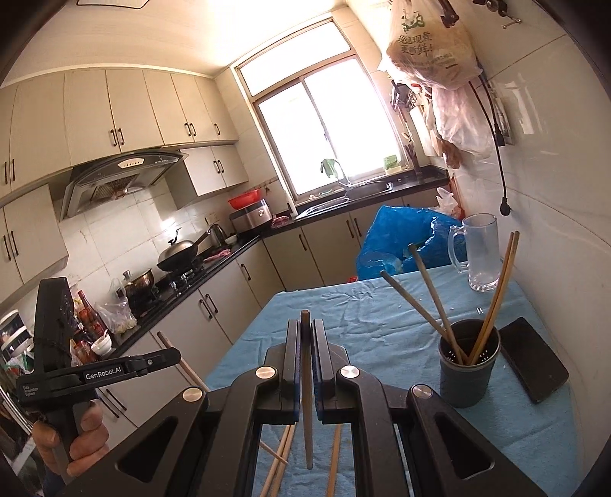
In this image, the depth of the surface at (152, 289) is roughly 114.9 cm.
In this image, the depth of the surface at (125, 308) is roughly 87.4 cm.
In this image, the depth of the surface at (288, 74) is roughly 171.1 cm.
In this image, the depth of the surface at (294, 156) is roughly 210.4 cm.
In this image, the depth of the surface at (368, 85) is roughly 153.1 cm.
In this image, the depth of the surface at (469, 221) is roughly 39.6 cm.
